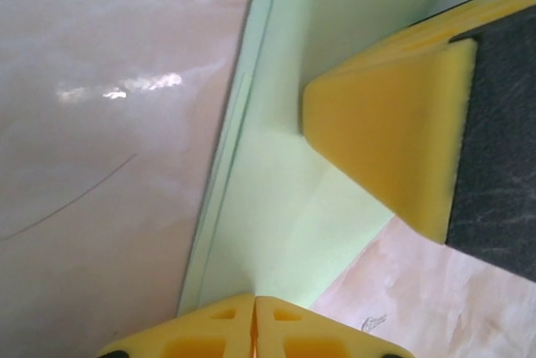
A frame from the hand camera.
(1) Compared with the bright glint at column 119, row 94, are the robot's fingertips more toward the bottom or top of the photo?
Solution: The robot's fingertips are closer to the bottom edge than the bright glint at column 119, row 94.
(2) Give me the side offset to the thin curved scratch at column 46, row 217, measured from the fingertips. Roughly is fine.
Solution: 4 centimetres to the left or so.
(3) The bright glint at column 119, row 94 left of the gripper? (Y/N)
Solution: Y
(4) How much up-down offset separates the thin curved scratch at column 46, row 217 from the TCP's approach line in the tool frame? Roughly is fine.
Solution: That's 4 centimetres up, gripper frame.
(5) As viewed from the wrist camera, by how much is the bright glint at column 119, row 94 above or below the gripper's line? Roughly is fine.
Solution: 5 centimetres up in the tool frame.
